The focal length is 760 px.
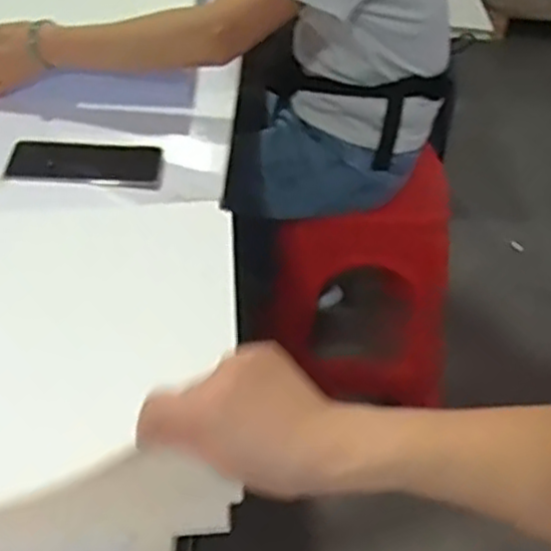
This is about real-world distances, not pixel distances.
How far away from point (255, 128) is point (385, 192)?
0.260 m

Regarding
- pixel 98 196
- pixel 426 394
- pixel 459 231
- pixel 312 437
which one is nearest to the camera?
pixel 312 437

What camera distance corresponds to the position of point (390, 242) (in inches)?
49.52

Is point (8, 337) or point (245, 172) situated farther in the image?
point (245, 172)

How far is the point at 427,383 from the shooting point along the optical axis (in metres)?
1.652

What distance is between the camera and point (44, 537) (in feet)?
1.702

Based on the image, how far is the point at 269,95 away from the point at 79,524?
0.892m

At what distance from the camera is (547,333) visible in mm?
1777

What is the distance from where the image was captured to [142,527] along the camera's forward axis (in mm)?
517

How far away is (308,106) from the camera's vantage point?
45.74 inches

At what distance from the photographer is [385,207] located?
1.243 meters

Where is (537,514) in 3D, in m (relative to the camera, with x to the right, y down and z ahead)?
(0.142, 0.129, 0.412)

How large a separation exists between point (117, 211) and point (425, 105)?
1.746 ft

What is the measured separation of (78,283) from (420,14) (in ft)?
1.953

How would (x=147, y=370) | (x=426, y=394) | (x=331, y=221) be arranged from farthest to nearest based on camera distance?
(x=426, y=394) → (x=331, y=221) → (x=147, y=370)

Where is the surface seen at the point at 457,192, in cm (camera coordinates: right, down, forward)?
(48.5, -22.0, 201.4)

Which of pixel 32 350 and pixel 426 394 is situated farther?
pixel 426 394

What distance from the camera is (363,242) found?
1238 millimetres

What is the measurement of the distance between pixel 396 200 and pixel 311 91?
0.766ft

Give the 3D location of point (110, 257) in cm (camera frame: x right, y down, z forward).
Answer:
(-16.7, -1.8, 77.4)

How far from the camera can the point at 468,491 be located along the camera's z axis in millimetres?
419

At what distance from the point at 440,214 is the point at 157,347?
0.747 meters

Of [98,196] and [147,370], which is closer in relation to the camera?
[147,370]
